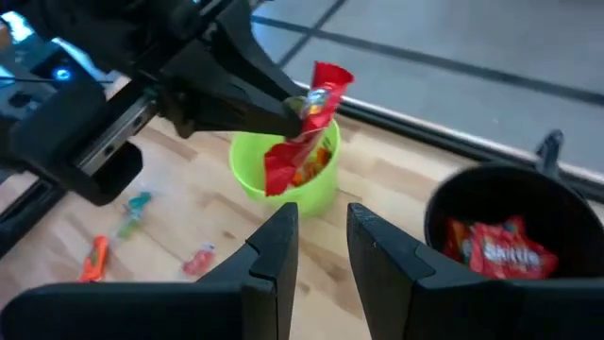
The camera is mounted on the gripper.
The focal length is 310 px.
The green cup: how far in front of the fingers, along the direction the hand points? -> About 250 millimeters.
How far apart sideways are the gripper tips and the red candy packet located at [508, 256], and in what direction? -> Right: 207 millimeters.
Up or down, going by the wrist camera, to point the end effector at the red candy packet located at [508, 256]? -> Down.
Along the approach axis only, how far from the fingertips to the red candy packet located at [508, 256]? -> About 172 millimeters.
